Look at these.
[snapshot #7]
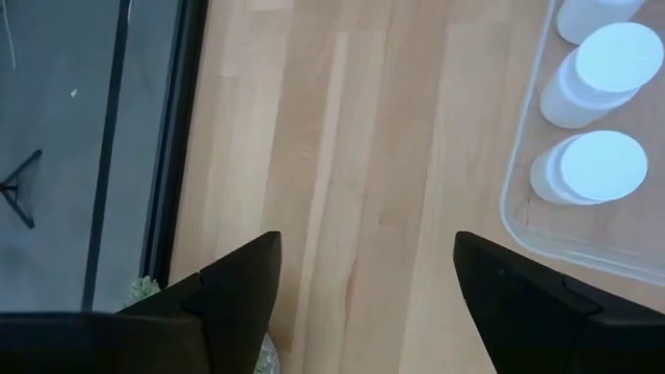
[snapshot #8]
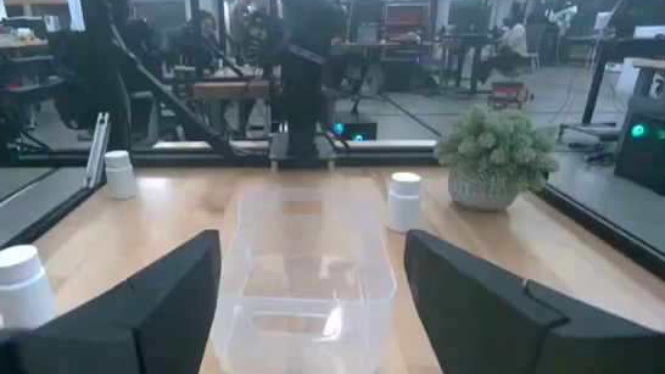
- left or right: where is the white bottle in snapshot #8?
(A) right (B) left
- B
